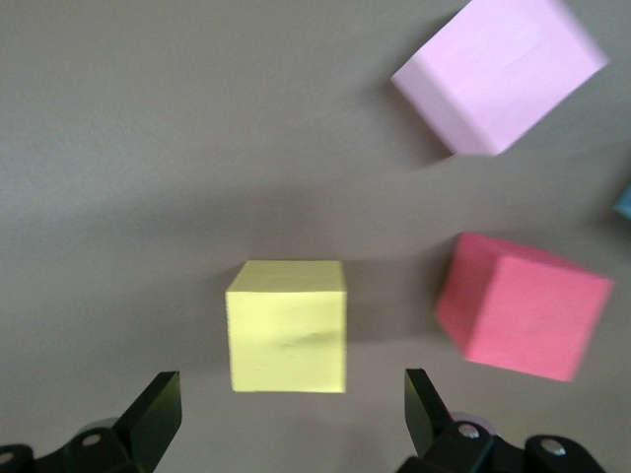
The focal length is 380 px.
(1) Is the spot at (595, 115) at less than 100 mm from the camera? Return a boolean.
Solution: False
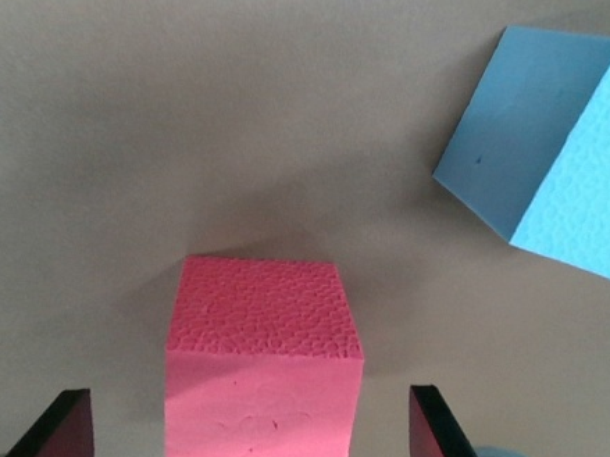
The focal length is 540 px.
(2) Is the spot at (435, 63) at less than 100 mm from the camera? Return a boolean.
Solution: False
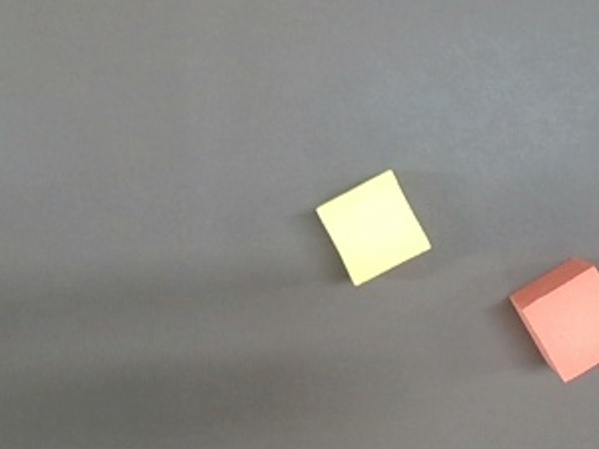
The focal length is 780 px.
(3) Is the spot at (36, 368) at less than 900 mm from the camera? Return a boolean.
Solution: True
